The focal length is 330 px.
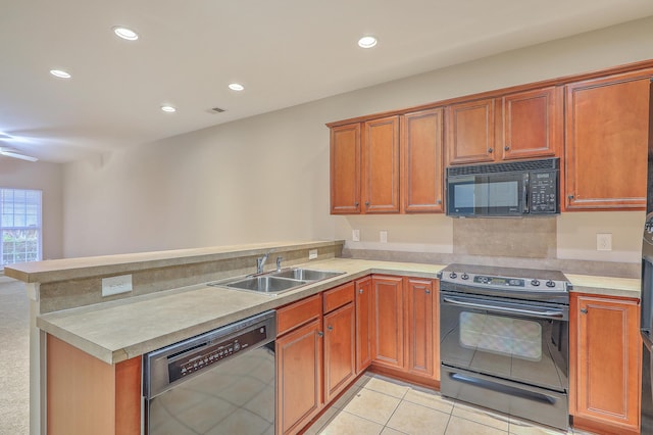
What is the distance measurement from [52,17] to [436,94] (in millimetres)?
3045

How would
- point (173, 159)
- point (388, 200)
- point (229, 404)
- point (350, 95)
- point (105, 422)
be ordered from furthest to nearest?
point (173, 159) > point (350, 95) > point (388, 200) > point (229, 404) > point (105, 422)

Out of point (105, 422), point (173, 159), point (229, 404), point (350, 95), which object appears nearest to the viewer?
point (105, 422)

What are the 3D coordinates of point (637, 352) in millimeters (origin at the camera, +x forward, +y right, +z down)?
(1901, 1802, 784)

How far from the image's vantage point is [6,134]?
5102 millimetres

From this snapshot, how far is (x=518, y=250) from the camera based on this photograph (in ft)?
8.89

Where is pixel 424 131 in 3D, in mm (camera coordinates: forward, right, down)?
(2803, 842, -737)

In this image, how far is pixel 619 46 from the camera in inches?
93.7

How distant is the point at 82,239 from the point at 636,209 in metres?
8.96

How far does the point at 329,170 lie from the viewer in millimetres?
3707

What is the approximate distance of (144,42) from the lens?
2566mm

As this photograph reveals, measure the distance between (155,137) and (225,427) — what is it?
16.9ft

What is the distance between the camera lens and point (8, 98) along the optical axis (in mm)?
3678

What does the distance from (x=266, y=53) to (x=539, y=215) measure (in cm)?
248

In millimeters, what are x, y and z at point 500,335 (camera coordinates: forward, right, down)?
(2244, 1191, 807)

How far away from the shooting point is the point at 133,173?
5.99 meters

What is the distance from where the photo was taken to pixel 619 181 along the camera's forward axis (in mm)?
2127

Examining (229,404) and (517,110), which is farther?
(517,110)

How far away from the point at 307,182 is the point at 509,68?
226 centimetres

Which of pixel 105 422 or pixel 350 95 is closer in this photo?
pixel 105 422

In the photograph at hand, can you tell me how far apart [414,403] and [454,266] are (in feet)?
3.67

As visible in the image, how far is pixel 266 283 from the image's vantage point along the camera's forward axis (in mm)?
2520

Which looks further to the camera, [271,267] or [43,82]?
[43,82]
